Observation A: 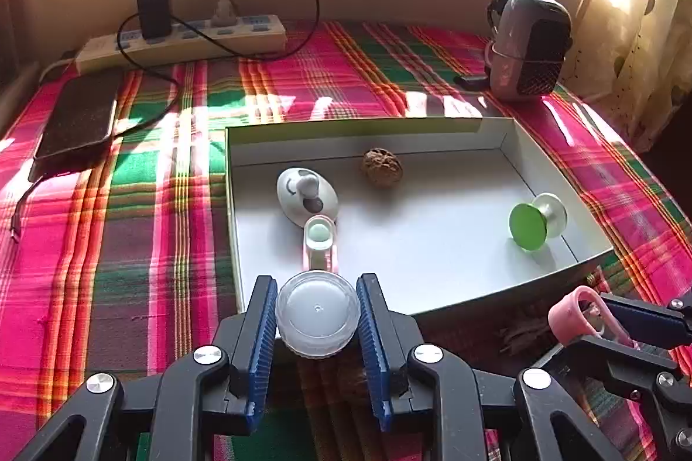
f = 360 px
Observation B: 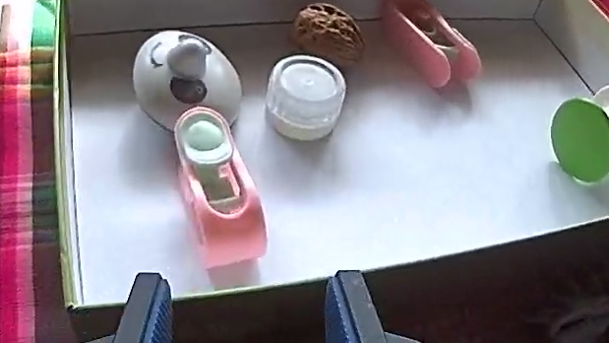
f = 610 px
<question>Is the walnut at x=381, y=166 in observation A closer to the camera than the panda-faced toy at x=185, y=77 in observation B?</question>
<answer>no</answer>
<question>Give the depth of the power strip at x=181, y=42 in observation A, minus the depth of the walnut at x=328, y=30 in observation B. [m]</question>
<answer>0.14 meters</answer>
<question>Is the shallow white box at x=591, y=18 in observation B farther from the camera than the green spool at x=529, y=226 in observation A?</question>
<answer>yes</answer>
